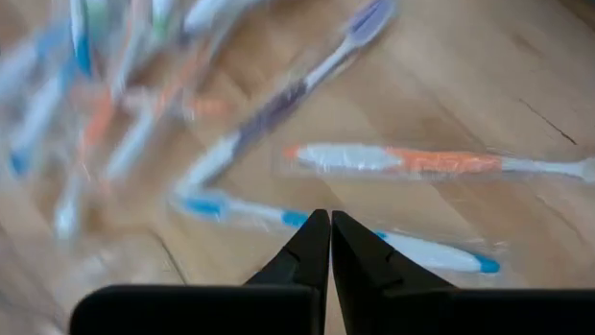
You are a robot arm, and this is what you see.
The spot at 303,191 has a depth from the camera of 0.19 metres.
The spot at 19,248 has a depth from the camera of 0.24 metres.
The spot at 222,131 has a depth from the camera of 0.20 metres.
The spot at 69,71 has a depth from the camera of 0.20 metres.
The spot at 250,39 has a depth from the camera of 0.20 metres.
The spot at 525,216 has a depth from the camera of 0.16 metres.
